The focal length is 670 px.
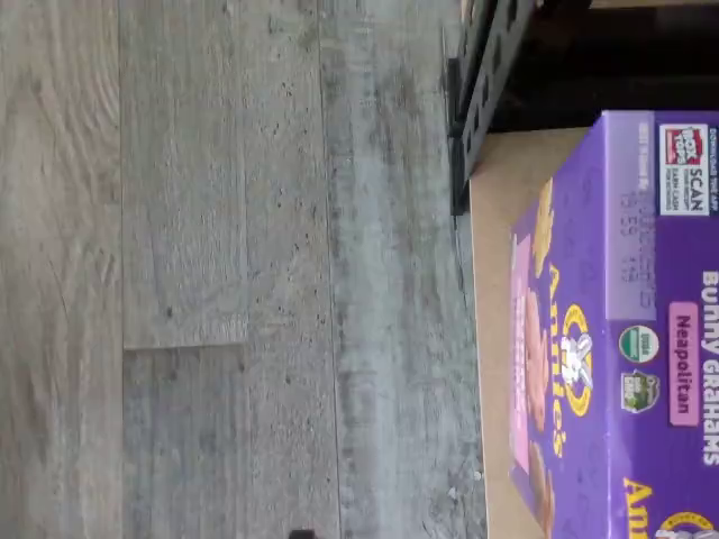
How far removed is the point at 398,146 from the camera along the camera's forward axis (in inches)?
18.37

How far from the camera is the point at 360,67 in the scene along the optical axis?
1.557 feet

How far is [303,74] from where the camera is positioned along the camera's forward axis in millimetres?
475

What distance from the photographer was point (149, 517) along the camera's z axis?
0.448 metres

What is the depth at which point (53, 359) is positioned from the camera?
46.1 centimetres

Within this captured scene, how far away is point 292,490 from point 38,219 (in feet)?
0.832

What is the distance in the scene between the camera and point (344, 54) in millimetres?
476

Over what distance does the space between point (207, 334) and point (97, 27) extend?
9.18 inches

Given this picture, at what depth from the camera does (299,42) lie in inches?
18.84

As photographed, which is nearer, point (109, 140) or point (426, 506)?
point (426, 506)

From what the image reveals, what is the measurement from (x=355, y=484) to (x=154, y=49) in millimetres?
330

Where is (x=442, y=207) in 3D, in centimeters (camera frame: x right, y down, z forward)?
(5.0, -5.1, 46.1)

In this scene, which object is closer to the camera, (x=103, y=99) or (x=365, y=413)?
(x=365, y=413)

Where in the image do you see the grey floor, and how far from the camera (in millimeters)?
(225, 270), 461 millimeters

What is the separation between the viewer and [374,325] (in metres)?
0.453

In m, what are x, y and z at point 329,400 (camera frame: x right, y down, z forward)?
(-0.026, 0.079, 0.450)

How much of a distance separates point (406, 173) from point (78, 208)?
22.7 centimetres
